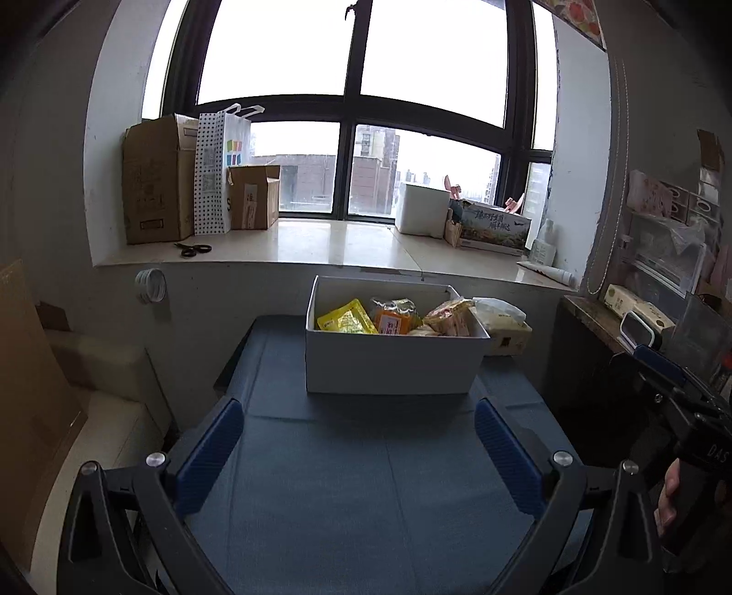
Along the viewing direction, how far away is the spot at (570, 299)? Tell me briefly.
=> Depth: 65.8 centimetres.
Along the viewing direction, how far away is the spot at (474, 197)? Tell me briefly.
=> Depth: 110.0 centimetres.
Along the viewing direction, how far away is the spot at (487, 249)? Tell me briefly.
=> Depth: 92.2 centimetres.
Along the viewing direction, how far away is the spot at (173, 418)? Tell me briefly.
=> Depth: 80.7 centimetres.
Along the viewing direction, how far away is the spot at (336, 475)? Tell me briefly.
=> Depth: 31.5 centimetres.
